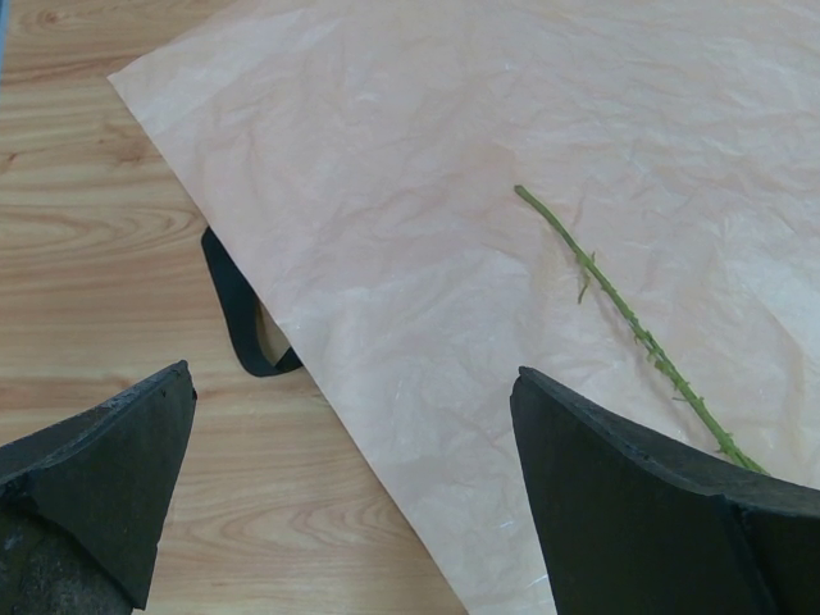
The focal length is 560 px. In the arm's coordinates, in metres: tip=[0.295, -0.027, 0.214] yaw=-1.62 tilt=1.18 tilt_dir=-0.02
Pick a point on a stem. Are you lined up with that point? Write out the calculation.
Stem: pixel (586, 262)
Going straight down, the gripper lands at: (376, 434)
Gap right in the picture ≈ 0.136 m
Gap up in the picture ≈ 0.109 m
Picture right, in the arm's axes = (cos(yaw), sin(yaw)) = (cos(-1.62), sin(-1.62)) = (-0.049, -0.999)
Picture up, in the arm's axes = (-sin(yaw), cos(yaw)) = (0.999, -0.049)
Move = gap right × picture right + gap up × picture up = 0.136 × (-0.049, -0.999) + 0.109 × (0.999, -0.049) = (0.102, -0.141) m
Target = tip + move = (0.295, -0.027) + (0.102, -0.141) = (0.397, -0.168) m
Distance to move = √(0.102² + (-0.141)²) = 0.174 m
Lined up (within 0.02 m)? 0.174 ≥ 0.02, so no
